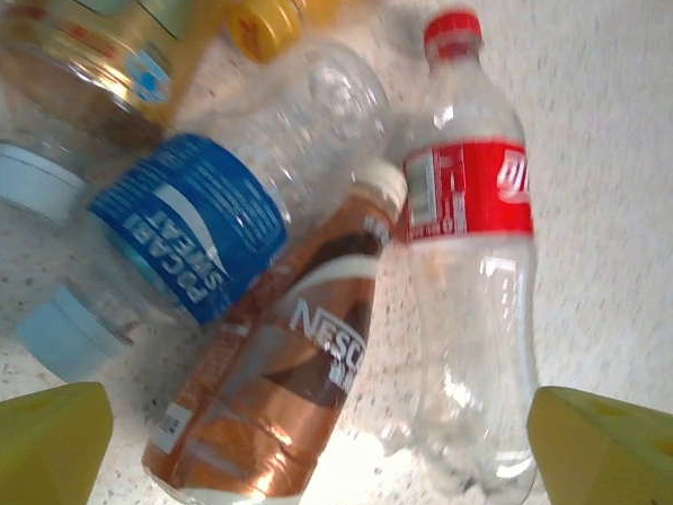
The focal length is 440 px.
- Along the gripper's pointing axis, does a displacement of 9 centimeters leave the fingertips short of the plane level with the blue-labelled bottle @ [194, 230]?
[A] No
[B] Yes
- [A]
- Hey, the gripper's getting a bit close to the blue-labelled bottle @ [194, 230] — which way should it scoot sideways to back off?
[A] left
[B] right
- [B]
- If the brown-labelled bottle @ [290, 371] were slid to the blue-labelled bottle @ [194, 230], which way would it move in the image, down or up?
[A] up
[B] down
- [A]
